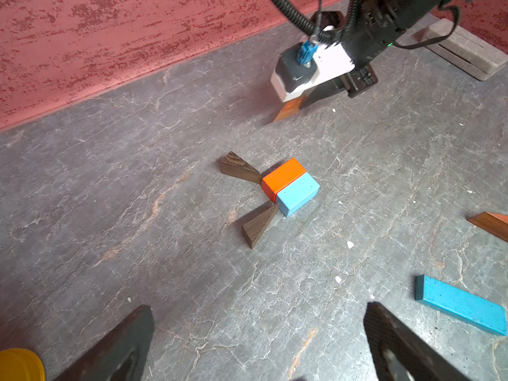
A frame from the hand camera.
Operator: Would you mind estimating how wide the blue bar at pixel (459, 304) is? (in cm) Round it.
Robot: approx. 3 centimeters
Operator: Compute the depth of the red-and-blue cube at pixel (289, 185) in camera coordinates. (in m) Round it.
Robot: approx. 0.30 meters
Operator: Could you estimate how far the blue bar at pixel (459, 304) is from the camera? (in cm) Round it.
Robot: approx. 25 centimeters
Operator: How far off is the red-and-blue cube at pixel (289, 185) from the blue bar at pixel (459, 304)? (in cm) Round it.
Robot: approx. 24 centimeters
